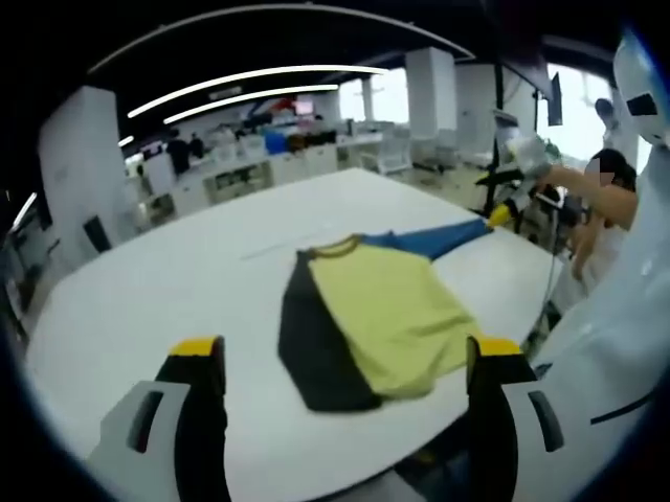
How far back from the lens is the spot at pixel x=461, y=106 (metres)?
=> 3.822
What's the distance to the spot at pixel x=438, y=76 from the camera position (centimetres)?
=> 292.1
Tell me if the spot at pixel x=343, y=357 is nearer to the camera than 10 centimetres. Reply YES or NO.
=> NO
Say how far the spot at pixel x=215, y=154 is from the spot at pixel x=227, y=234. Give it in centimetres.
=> 179.5
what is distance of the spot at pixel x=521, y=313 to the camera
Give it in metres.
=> 0.326
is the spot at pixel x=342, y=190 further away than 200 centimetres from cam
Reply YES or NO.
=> NO
